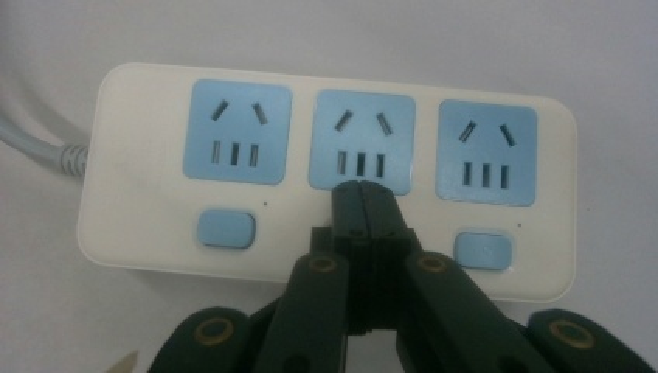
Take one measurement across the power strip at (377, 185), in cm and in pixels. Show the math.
Actual span ≈ 16.2 cm
Endpoints: (89, 162), (575, 202)
Apparent span = sqrt((575 - 89)^2 + (202 - 162)^2) = 488 px
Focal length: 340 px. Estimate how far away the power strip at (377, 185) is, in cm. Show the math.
Depth = focal length * actual span / apparent span = 340 * 16.2 / 488 = 11.3 cm
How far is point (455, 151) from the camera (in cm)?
11.2
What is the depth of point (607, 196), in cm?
14.2
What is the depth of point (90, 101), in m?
0.143
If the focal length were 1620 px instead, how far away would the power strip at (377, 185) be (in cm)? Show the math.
Depth = focal length * actual span / apparent span = 1620 * 16.2 / 488 = 53.8 cm
